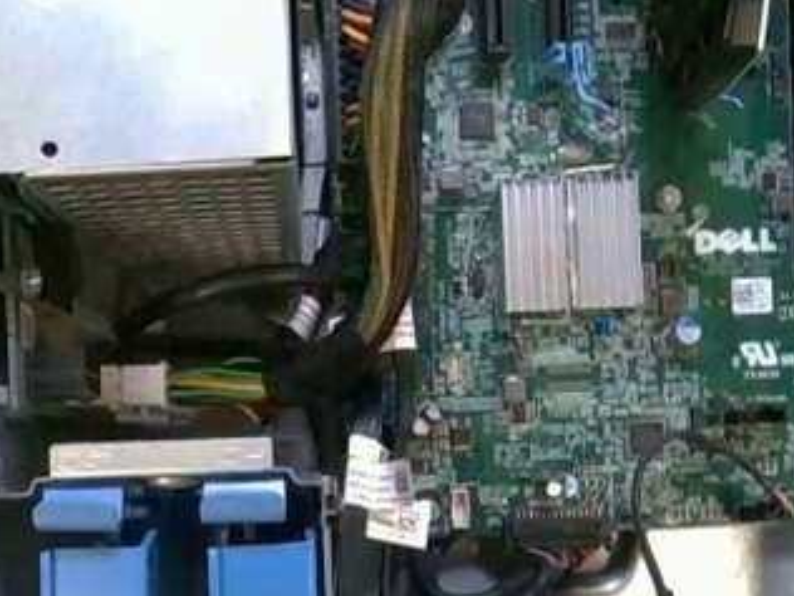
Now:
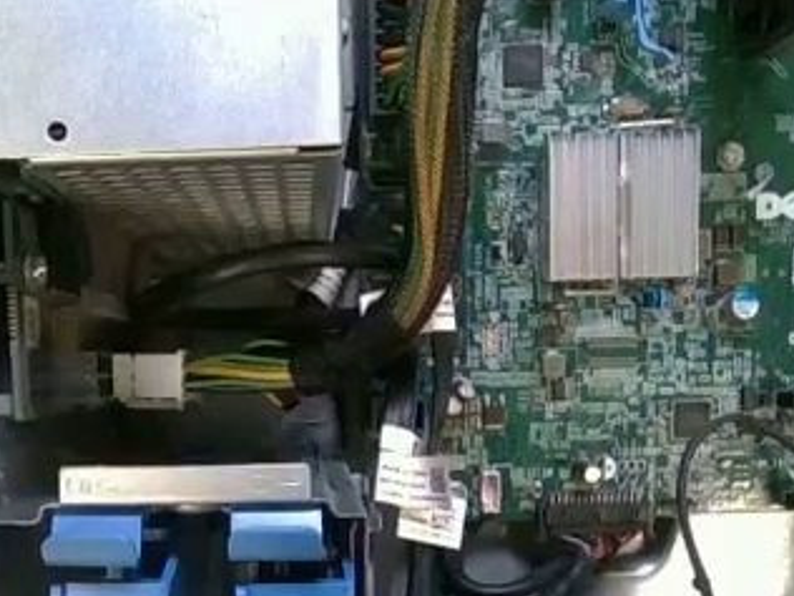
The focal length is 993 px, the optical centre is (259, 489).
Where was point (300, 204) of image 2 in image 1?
[268, 230]
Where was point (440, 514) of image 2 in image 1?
[406, 516]
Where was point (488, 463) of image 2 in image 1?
[457, 483]
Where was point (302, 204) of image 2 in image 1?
[271, 230]
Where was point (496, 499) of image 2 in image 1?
[465, 515]
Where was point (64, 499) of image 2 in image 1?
[53, 473]
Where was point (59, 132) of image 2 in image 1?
[50, 149]
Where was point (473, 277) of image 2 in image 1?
[437, 311]
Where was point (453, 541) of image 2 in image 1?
[419, 542]
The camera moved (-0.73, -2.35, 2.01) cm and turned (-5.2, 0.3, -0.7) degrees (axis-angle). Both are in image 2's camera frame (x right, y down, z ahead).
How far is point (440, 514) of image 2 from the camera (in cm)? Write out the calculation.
In image 1: (406, 516)
Lens distortion: small
With the camera's turn undone = (406, 516) rotated by (5.2, -0.3, 0.7) degrees = (401, 428)
Parallax in y = 428 − 514 = -86 px
Pixels from centre = 428 − 489 = -61 px
Depth = (focal length × move down − pixels from centre × move ahead) ÷ parallax = (993 × (-2.35) − (-61) × 2.01) ÷ (-86) = (-2333.55 − (-122.61)) ÷ (-86) = -2210.94 ÷ (-86) = 25.7 cm
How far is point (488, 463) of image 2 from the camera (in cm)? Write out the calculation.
In image 1: (457, 483)
Lens distortion: small
With the camera's turn undone = (457, 483) rotated by (5.2, -0.3, 0.7) degrees = (453, 395)
Parallax in y = 395 − 463 = -68 px
Pixels from centre = 395 − 489 = -94 px
Depth = (focal length × move down − pixels from centre × move ahead) ÷ parallax = (993 × (-2.35) − (-94) × 2.01) ÷ (-68) = (-2333.55 − (-188.94)) ÷ (-68) = -2144.61 ÷ (-68) = 31.5 cm
